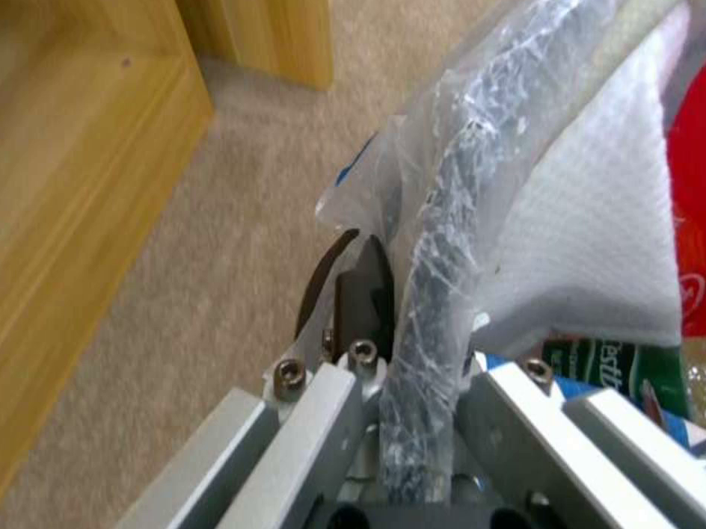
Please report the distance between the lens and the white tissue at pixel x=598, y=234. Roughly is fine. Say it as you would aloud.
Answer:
Eleven centimetres.
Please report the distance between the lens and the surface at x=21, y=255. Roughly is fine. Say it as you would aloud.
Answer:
Thirty-five centimetres.
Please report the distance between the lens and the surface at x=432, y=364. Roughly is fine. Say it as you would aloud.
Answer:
Nine centimetres.
